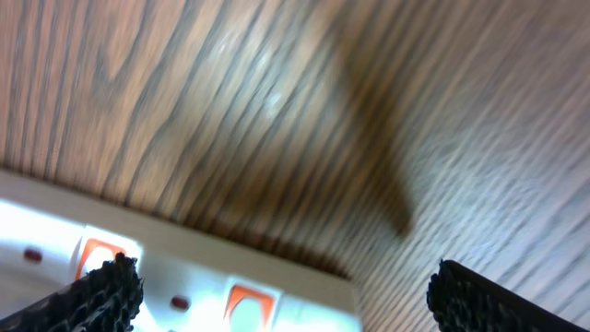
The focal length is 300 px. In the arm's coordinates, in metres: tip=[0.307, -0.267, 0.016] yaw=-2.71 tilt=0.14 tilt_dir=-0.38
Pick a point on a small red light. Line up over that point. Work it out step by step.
Small red light: at (179, 302)
Spot straight below the gripper: (298, 233)
Offset right in the picture ≈ -0.040 m
Offset up in the picture ≈ -0.016 m
Picture right, in the arm's axes = (cos(yaw), sin(yaw)) = (cos(-2.71), sin(-2.71)) = (-0.908, -0.418)
Picture up, in the arm's axes = (-sin(yaw), cos(yaw)) = (0.418, -0.908)
Move = offset right × picture right + offset up × picture up = -0.040 × (-0.908, -0.418) + (-0.016) × (0.418, -0.908) = (0.030, 0.031) m
New position = tip + move = (0.307, -0.267) + (0.030, 0.031) = (0.337, -0.236) m
Length of the move = √(0.030² + 0.031²) = 0.043 m
Lined up to begin with (within 0.02 m)? 0.043 ≥ 0.02, so no
